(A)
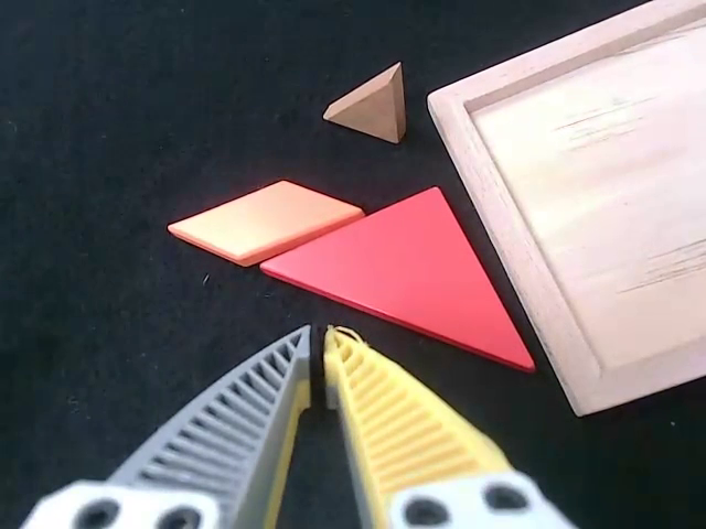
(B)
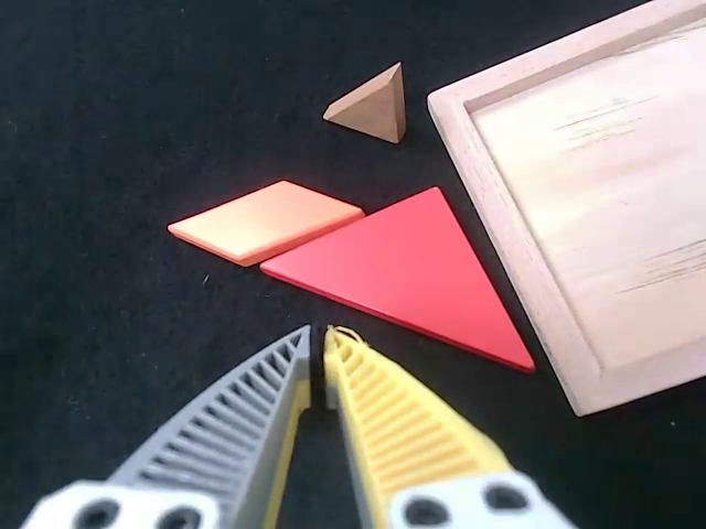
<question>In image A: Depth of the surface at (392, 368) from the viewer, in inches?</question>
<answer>4.4</answer>
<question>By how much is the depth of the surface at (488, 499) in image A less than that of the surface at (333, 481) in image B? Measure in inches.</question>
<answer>3.0</answer>
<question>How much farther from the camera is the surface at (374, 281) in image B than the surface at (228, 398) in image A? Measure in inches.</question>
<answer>2.5</answer>
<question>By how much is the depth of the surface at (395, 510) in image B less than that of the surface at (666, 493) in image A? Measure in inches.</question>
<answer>2.3</answer>
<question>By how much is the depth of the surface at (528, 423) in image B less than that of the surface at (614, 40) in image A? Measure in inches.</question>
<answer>1.3</answer>
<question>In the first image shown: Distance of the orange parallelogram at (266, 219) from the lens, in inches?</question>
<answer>7.2</answer>
